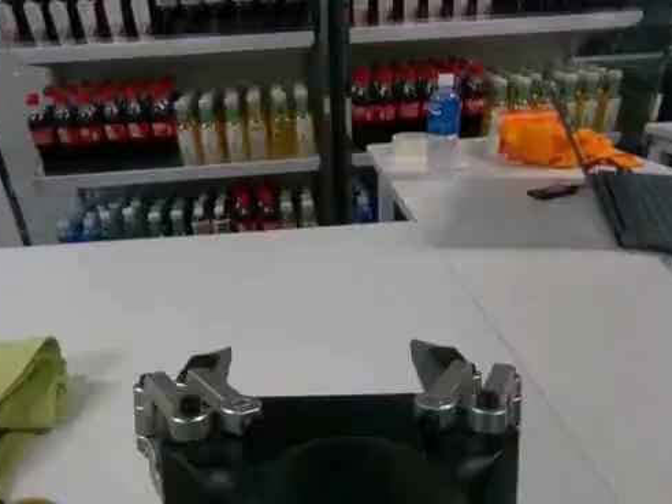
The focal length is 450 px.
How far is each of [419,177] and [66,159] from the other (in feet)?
3.52

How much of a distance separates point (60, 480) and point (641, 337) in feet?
1.77

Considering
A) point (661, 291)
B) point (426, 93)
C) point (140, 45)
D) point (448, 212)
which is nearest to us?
point (661, 291)

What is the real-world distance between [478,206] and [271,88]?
0.86m

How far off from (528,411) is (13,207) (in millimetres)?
1413

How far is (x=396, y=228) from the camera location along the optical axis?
2.347 feet

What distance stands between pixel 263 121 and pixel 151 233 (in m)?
0.51

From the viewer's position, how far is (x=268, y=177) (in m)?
1.55

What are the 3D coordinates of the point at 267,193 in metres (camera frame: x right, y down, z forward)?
(-0.222, -0.186, 1.435)

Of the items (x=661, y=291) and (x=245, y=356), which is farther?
(x=661, y=291)

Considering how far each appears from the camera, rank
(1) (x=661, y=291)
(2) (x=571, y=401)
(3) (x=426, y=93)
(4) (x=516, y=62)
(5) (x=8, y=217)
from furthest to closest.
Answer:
1. (5) (x=8, y=217)
2. (4) (x=516, y=62)
3. (3) (x=426, y=93)
4. (1) (x=661, y=291)
5. (2) (x=571, y=401)

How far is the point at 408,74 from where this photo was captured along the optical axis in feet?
4.63

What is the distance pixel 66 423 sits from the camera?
14.56 inches

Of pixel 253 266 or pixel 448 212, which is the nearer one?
pixel 253 266

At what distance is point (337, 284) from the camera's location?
56.4cm

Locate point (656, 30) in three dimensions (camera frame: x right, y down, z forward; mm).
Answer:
(1031, -712, 1497)

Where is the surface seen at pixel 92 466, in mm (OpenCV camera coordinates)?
(-190, 167, 332)

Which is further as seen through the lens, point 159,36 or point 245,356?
point 159,36

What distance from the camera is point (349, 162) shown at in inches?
52.01

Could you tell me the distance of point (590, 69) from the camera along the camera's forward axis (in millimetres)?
1545

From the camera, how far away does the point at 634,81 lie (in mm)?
1534

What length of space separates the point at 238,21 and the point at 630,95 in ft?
4.20

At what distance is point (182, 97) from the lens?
4.387 feet
